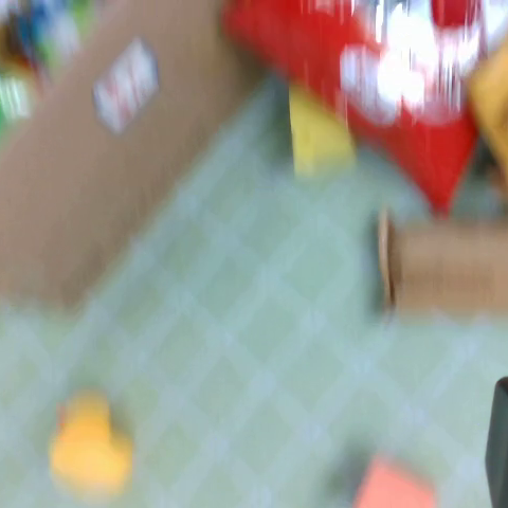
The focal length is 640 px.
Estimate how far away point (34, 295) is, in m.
0.393
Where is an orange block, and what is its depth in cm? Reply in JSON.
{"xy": [394, 489], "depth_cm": 34.0}
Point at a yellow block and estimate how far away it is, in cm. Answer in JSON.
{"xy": [318, 134], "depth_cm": 37.5}
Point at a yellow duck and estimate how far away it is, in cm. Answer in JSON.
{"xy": [90, 448], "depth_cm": 40.5}
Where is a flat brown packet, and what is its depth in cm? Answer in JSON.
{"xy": [494, 273], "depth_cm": 36.0}
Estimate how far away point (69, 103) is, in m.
0.310
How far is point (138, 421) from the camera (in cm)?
43.1
